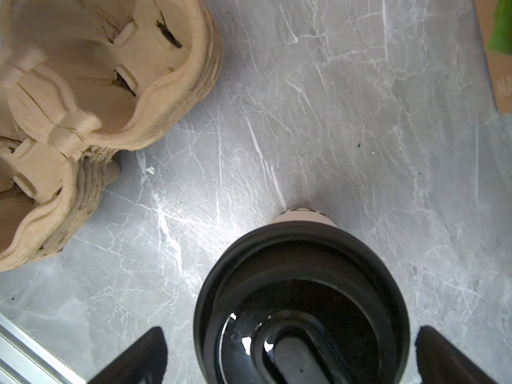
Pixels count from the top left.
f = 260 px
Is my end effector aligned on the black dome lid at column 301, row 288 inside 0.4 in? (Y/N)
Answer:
N.
